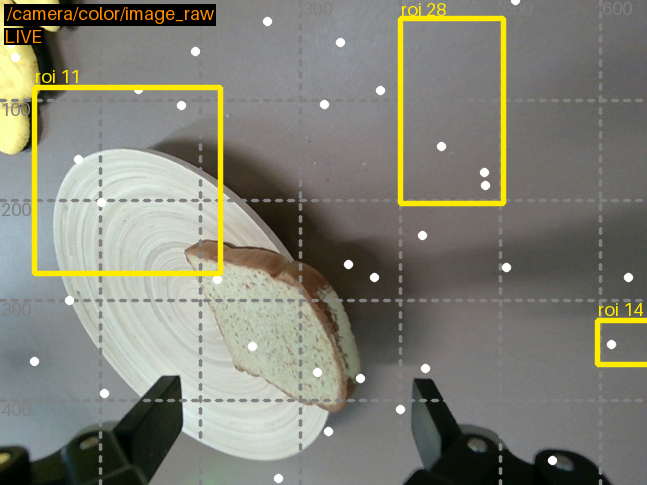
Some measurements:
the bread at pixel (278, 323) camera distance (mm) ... 251
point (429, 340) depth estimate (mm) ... 271
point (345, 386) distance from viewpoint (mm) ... 233
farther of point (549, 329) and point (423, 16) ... point (549, 329)
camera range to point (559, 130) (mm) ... 187
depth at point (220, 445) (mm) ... 382
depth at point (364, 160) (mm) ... 239
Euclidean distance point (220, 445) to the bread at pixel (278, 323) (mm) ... 209
